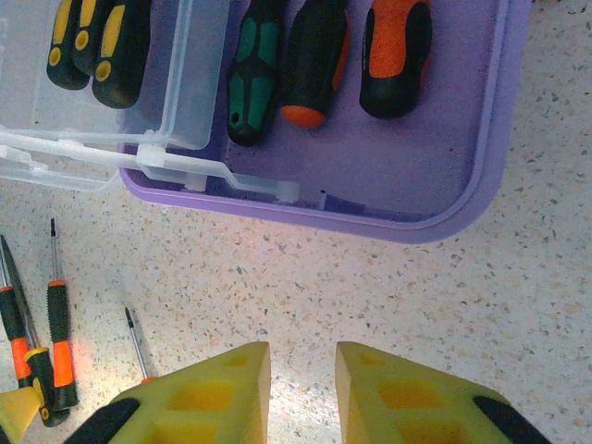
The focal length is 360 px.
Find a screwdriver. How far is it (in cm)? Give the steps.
Pixel: (398, 36)
Edge pixels: (363, 56), (427, 60)
Span in the image = √((427 - 363)² + (60 - 56)²) = 64 px
Physical span ≈ 2.8 cm
Distance from the camera = focal length · physical span / span in the image = 360 · 2.8 / 64 = 15.7 cm
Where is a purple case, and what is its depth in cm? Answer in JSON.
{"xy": [410, 179], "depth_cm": 17.6}
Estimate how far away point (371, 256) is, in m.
0.185
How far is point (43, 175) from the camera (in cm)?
22.5
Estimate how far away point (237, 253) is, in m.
0.219
